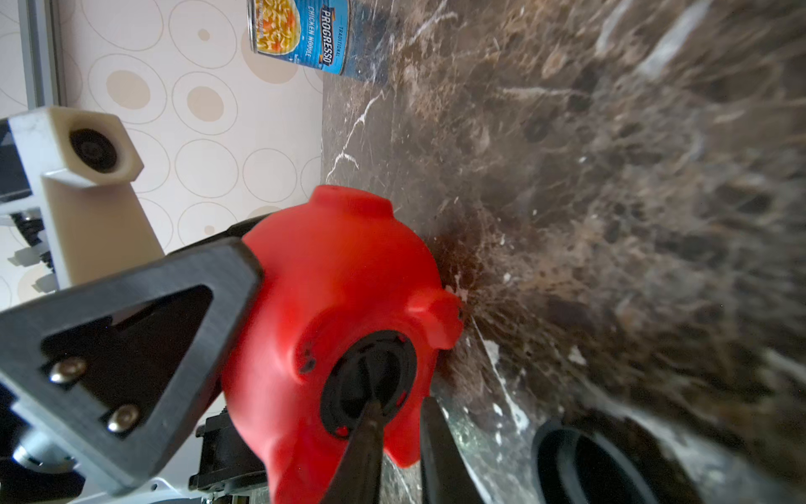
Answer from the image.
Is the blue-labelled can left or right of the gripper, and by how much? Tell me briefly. 126 mm to the left or so.
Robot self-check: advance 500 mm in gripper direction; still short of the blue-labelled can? no
